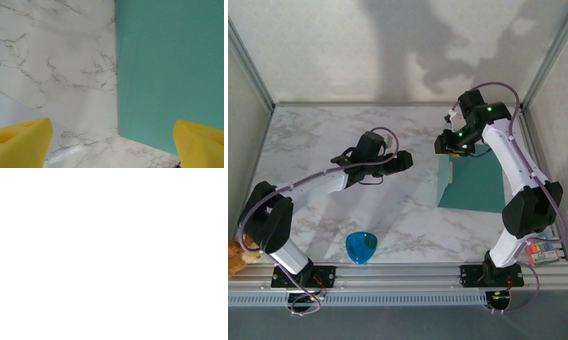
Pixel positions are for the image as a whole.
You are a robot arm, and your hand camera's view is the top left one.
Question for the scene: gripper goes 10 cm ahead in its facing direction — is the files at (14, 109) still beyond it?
No.
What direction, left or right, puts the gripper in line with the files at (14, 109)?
Left.
